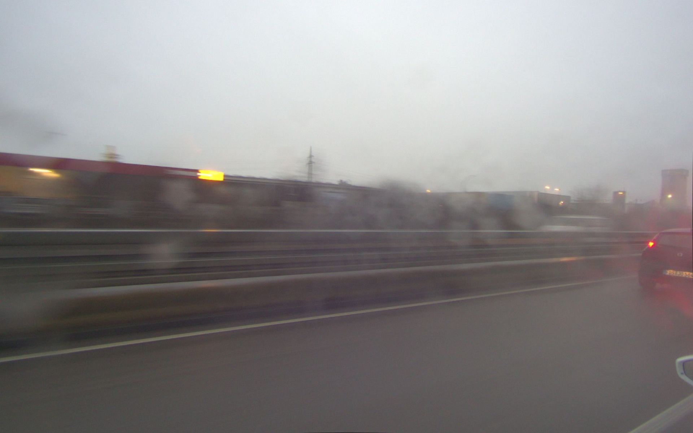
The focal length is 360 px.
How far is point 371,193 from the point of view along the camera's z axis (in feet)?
84.1

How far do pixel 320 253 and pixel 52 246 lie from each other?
13.3 ft

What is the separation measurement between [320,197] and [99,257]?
20001mm

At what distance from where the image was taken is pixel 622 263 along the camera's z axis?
23.6ft

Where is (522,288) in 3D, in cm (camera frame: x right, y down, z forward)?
(380, 147, 780)

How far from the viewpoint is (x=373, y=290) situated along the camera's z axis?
266 inches

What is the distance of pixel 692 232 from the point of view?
661 cm

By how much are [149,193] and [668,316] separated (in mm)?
19674

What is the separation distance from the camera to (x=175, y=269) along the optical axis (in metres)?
5.21

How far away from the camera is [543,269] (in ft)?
31.1

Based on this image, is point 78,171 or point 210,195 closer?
point 210,195

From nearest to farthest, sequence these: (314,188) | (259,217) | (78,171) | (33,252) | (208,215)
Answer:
(33,252)
(208,215)
(259,217)
(314,188)
(78,171)

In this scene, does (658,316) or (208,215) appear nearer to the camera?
(658,316)

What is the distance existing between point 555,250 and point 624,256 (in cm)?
303

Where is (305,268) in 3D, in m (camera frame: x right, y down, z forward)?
(-0.77, 0.83, 6.20)

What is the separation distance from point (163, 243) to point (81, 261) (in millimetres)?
1118

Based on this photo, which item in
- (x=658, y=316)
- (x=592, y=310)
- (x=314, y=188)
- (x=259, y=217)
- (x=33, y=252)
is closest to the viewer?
(x=33, y=252)

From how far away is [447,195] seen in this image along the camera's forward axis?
95.3ft

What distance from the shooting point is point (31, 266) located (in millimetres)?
4579

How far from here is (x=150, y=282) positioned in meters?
5.11

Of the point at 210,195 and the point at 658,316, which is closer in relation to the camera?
the point at 658,316

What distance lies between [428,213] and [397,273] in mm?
18988

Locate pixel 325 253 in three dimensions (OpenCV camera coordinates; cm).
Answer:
(-47, 63, 685)
